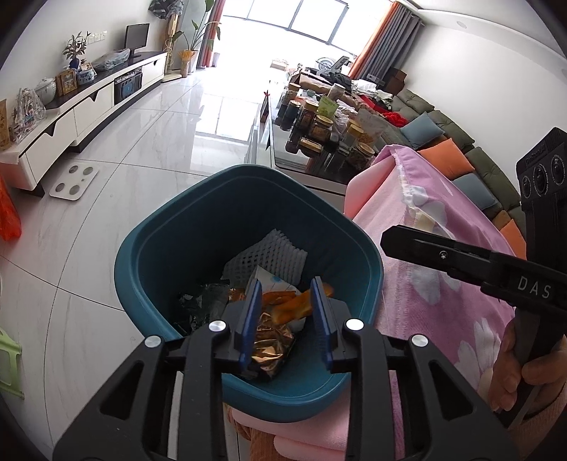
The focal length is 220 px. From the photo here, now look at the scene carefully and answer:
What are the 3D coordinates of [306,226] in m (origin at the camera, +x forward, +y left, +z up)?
(0.231, -0.021, 0.001)

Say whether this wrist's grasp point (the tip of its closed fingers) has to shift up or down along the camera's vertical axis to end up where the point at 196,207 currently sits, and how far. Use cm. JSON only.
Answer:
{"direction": "up", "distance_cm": 5.3}

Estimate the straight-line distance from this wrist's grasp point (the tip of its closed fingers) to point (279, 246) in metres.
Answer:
0.110

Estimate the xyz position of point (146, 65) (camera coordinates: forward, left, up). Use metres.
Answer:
(1.254, 1.288, 1.493)

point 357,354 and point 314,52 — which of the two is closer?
point 357,354

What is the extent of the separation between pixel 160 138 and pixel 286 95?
87.2 cm

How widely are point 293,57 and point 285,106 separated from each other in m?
3.592

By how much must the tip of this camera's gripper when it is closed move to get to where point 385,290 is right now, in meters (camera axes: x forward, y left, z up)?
(0.010, -0.071, -0.010)

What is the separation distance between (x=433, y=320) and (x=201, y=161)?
133.6 centimetres

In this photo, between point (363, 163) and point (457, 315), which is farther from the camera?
point (363, 163)

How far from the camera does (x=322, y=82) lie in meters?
1.964

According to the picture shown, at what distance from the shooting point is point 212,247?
0.221m

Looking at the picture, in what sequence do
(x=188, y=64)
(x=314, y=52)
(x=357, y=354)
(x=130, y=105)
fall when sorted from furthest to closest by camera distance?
(x=314, y=52) → (x=188, y=64) → (x=130, y=105) → (x=357, y=354)

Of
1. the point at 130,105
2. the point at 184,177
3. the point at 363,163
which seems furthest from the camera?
the point at 130,105

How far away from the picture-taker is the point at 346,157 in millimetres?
877

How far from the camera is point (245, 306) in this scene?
0.089m

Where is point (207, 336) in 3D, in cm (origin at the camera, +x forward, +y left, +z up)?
(6.7, 2.8, -3.8)

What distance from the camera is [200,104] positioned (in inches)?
65.96

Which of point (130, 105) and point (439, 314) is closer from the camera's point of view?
point (439, 314)

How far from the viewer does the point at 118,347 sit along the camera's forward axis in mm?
479

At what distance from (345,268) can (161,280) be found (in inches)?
6.92

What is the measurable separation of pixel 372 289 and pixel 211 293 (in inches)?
6.22

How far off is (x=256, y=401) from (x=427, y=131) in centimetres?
233.5

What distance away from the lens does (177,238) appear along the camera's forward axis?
168 millimetres

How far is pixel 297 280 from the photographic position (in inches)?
10.02

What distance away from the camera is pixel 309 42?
123.89 inches

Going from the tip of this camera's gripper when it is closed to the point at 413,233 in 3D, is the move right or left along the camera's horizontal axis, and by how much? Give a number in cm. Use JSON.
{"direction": "right", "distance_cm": 6.3}
